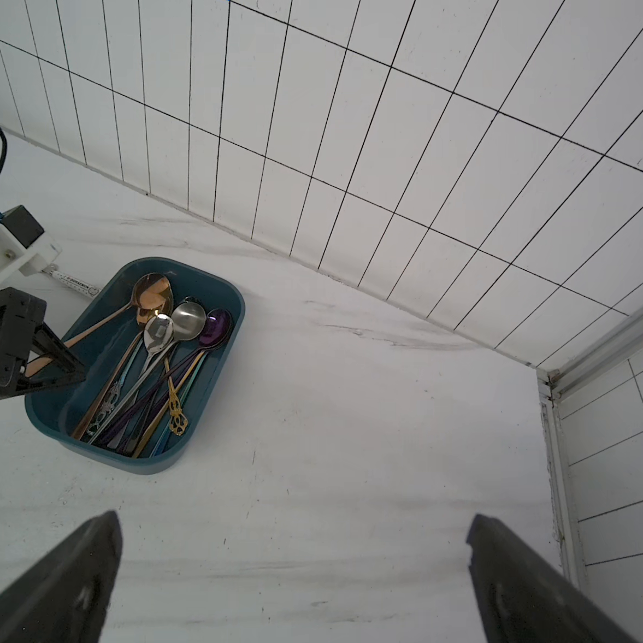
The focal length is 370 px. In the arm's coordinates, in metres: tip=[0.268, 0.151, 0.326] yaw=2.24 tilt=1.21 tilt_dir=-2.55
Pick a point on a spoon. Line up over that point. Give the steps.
Spoon: at (150, 294)
Where the gripper would land: (215, 642)
Error right in the image ≈ -0.139 m
Error up in the image ≈ 0.324 m
Image right, in the arm's axes = (cos(yaw), sin(yaw)) = (cos(2.24), sin(2.24)) = (-0.620, 0.784)
Image up, in the arm's axes = (-sin(yaw), cos(yaw)) = (-0.784, -0.620)
Move = error right * image right + error up * image up = -0.139 * (-0.620, 0.784) + 0.324 * (-0.784, -0.620) = (-0.168, -0.310) m
Target = tip + move = (0.268, 0.151) + (-0.168, -0.310) = (0.100, -0.159) m
Distance to move = sqrt((-0.168)^2 + (-0.310)^2) = 0.353 m
Lined up to begin with (within 0.02 m)? 0.353 >= 0.02, so no
